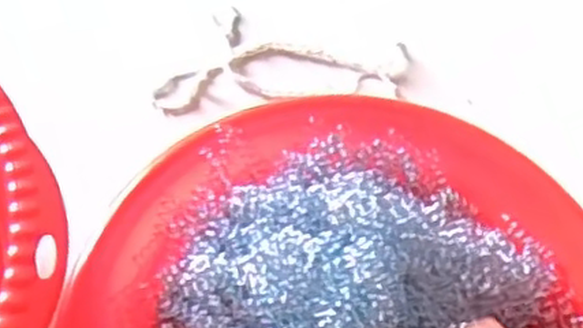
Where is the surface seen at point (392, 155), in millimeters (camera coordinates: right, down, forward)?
(47, -4, 372)

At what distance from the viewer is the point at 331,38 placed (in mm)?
427

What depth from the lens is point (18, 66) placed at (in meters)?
0.407

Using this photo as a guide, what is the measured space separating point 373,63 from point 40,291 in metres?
0.224

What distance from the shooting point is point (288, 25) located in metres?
0.432

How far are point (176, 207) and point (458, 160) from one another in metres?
0.131

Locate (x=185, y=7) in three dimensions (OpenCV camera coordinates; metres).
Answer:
(-0.058, -0.086, 0.442)

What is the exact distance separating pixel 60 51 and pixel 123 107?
51 mm

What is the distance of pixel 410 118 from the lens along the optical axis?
1.236 ft

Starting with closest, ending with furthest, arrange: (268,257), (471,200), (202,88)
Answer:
(268,257), (471,200), (202,88)

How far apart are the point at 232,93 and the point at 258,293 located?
12.2cm

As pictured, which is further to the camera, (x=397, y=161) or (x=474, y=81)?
(x=474, y=81)

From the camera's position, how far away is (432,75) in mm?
418

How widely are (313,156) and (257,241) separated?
0.164 feet

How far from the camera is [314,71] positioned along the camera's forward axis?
416 millimetres

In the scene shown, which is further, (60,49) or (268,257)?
(60,49)

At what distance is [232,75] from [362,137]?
8.0 cm

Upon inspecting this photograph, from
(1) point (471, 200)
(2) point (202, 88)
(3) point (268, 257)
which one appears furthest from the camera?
(2) point (202, 88)

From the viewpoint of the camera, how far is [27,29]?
0.431m

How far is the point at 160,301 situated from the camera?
1.095 feet

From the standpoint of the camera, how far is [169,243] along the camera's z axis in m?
0.350

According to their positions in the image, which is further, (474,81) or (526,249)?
(474,81)

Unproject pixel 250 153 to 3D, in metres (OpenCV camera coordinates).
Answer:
(-0.019, -0.005, 0.367)
